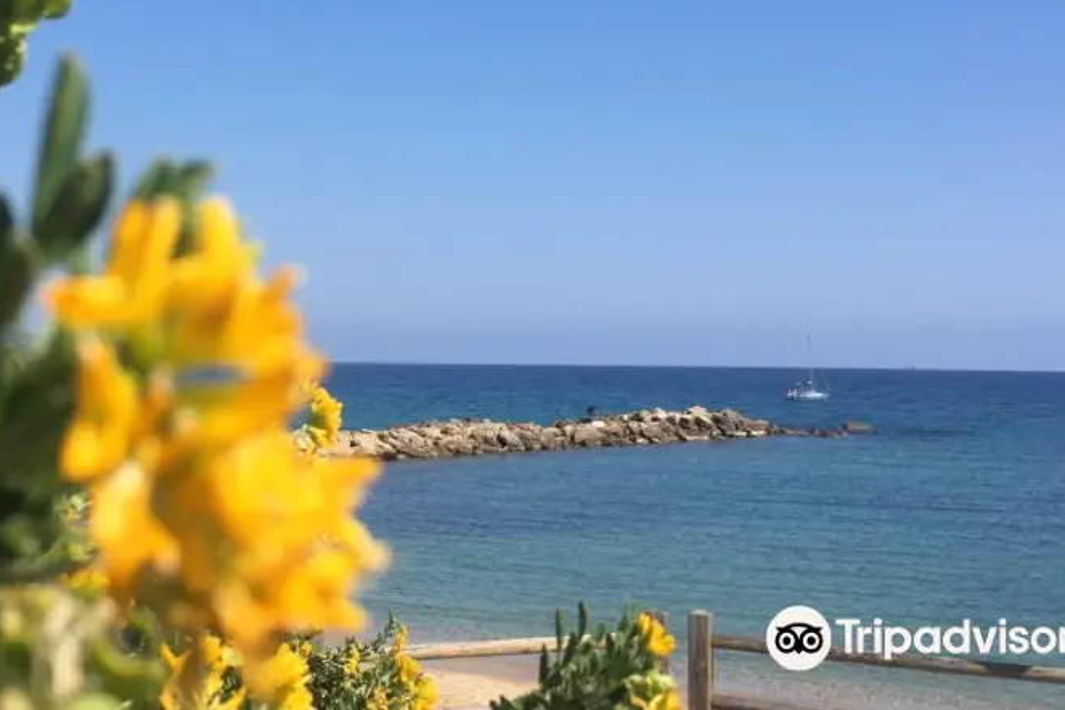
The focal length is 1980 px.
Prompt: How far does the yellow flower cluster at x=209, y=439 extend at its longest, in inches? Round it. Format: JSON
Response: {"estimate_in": 3}

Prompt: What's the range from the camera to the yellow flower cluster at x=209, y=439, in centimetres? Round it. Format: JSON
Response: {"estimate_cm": 32}

